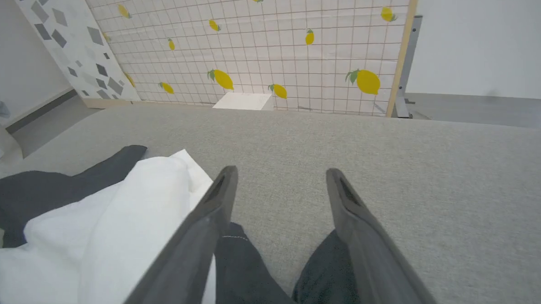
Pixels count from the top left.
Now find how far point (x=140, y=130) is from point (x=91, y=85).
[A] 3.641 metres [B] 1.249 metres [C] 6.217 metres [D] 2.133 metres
B
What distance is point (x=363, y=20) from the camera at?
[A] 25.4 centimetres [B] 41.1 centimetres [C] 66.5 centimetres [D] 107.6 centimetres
C
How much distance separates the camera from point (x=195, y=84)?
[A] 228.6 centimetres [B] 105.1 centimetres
B
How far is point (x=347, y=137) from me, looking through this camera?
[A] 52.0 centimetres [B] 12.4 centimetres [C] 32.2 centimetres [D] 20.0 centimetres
C
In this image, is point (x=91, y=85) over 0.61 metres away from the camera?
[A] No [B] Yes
B
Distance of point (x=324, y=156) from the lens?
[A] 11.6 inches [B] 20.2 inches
A
